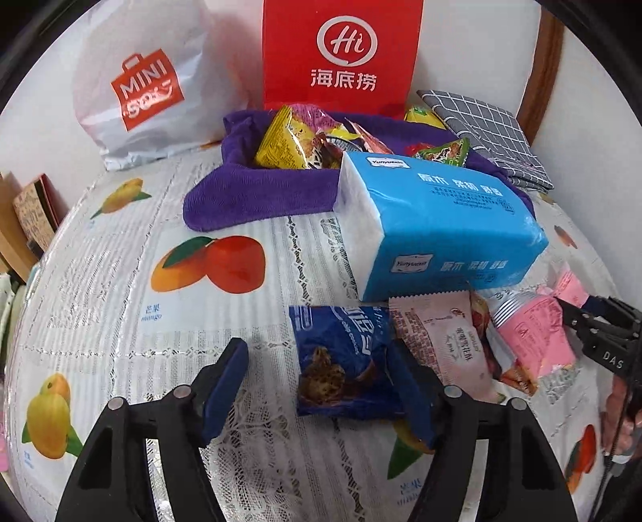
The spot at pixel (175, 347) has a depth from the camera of 11.6 centimetres.
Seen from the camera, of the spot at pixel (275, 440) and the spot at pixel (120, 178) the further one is the spot at pixel (120, 178).
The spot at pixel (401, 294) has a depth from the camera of 13.8 centimetres.
